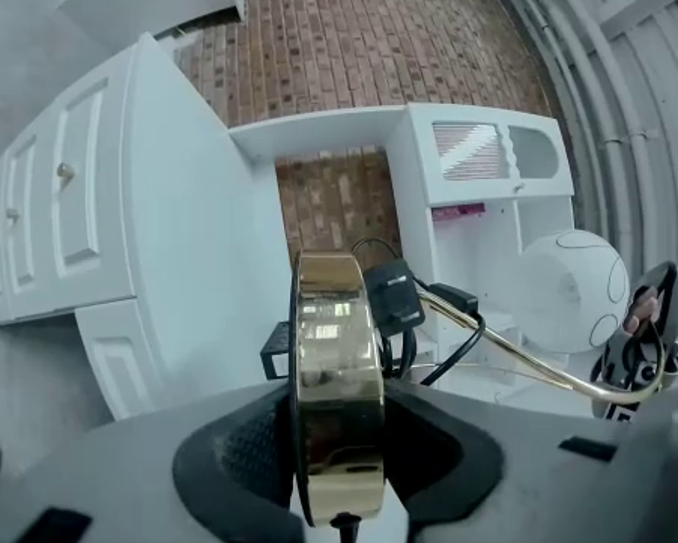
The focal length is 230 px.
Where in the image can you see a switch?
(393, 294)

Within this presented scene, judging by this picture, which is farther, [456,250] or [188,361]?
[456,250]

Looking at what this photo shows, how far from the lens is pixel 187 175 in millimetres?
337

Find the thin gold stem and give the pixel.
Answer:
(531,361)

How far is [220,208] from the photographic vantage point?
473 millimetres

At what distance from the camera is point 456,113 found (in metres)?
0.559

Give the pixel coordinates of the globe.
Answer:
(575, 283)

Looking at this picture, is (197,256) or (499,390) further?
(499,390)

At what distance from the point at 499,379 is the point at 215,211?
1110mm

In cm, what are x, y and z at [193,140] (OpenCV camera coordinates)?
(-28.1, -25.3, 35.6)

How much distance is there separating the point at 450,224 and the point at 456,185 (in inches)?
11.82

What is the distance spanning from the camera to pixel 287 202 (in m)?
0.877

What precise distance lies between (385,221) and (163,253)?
2.624 ft

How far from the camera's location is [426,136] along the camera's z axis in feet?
1.850

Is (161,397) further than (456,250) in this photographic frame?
No

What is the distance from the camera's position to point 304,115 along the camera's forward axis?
548mm

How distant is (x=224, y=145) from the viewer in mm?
516

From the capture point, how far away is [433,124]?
568 millimetres

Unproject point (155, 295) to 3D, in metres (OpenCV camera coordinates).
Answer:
(-0.231, 0.031, 0.239)

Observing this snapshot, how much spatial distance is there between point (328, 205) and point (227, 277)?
54.4 cm
